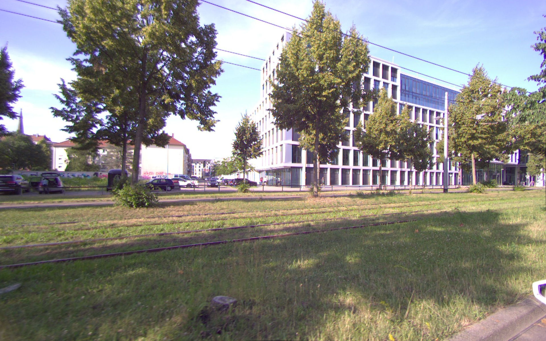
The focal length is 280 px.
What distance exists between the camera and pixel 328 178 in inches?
1935

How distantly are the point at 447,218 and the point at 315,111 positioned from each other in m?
10.2

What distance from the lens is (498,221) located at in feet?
27.7

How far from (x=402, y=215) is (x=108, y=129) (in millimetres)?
21221

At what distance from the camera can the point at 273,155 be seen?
161 feet

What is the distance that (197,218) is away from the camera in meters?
9.27

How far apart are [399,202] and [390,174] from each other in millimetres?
46158

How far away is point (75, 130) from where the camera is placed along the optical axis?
20534 mm

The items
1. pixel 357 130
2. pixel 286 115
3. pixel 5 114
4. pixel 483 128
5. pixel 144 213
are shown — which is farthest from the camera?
pixel 357 130

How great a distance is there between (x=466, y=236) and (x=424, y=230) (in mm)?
1092

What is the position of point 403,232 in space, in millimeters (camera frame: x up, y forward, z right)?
(-1425, 6886, 3156)

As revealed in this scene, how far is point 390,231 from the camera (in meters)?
7.29

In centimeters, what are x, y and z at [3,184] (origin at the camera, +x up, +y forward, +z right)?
(-99, 2427, -2356)

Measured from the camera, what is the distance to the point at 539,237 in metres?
5.99

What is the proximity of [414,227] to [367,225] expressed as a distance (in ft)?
3.87

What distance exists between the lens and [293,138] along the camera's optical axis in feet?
147

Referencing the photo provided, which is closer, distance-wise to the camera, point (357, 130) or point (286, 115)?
point (286, 115)

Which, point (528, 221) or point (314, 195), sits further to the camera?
point (314, 195)

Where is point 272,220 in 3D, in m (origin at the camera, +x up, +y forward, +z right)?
(-1.46, 8.80, -0.08)

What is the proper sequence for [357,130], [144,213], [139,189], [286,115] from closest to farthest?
1. [144,213]
2. [139,189]
3. [286,115]
4. [357,130]

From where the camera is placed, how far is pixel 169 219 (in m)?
8.84

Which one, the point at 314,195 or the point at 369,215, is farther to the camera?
the point at 314,195

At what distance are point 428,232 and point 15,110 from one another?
25873 millimetres
